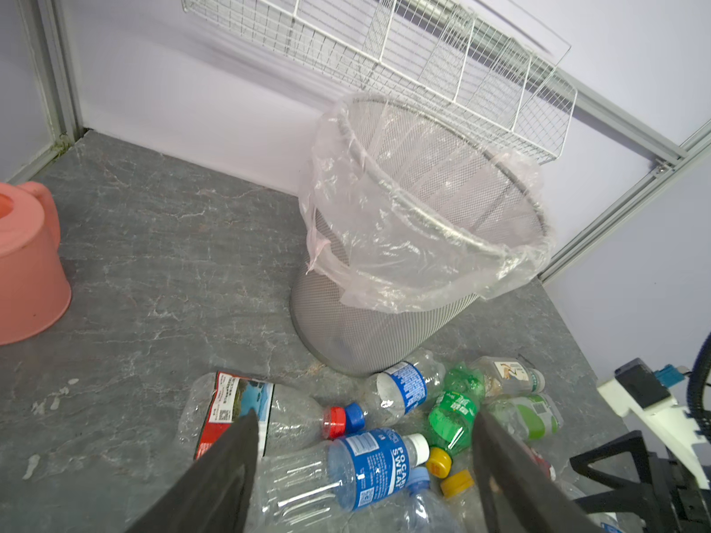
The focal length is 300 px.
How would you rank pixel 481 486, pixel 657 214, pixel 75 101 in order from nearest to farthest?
pixel 481 486 < pixel 75 101 < pixel 657 214

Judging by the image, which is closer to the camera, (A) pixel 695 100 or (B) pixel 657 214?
(A) pixel 695 100

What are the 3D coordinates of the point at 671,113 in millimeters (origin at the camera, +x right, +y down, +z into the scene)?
(655, -296, 612)

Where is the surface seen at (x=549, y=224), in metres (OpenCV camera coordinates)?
(0.211, -0.042, 0.324)

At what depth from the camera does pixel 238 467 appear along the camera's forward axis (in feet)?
0.27

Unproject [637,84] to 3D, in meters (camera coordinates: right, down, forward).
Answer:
(0.541, -0.327, 0.567)

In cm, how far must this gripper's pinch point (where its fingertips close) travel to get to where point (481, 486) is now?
3.8

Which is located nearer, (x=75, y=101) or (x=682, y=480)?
(x=682, y=480)

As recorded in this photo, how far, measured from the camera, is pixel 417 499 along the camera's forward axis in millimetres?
351

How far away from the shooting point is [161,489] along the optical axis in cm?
28.7

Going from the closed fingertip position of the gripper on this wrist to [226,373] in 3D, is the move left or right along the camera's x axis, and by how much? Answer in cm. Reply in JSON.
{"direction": "left", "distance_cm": 14.5}

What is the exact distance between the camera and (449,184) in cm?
45.3

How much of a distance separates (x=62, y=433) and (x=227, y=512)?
1.065 ft

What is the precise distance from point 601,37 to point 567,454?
67.3 cm

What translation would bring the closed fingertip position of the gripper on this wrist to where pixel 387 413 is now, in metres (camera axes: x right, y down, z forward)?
(0.041, 0.126, 0.292)

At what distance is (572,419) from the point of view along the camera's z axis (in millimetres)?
572

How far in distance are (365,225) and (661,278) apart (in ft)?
2.67

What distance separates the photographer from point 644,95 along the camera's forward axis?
58.2cm

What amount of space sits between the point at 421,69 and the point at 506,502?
59.9 cm

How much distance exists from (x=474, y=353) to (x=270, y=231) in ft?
1.45

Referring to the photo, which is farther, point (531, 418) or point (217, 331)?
point (531, 418)

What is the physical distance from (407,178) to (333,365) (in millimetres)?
288

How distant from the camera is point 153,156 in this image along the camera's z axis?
552mm

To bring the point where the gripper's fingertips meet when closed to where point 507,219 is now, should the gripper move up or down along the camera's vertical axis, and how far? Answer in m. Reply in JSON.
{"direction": "up", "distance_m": 0.106}

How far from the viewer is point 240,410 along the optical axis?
1.040 ft

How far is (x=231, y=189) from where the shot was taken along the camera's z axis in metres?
0.58

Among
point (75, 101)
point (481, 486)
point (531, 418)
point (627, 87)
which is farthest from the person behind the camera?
point (627, 87)
